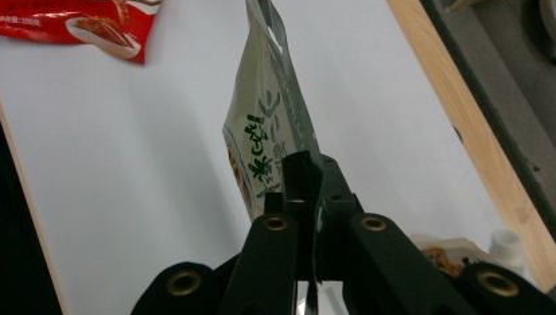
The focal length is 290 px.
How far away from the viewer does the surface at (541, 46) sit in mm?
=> 1426 mm
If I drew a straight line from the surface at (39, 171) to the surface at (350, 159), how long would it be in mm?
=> 326 mm
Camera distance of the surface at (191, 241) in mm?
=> 295 mm
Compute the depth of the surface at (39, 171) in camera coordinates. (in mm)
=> 279 mm
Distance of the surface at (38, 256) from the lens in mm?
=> 322 mm
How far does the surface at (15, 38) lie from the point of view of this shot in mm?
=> 302 mm
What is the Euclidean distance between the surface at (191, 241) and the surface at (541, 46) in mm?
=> 1904 mm
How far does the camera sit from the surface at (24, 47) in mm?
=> 303 mm
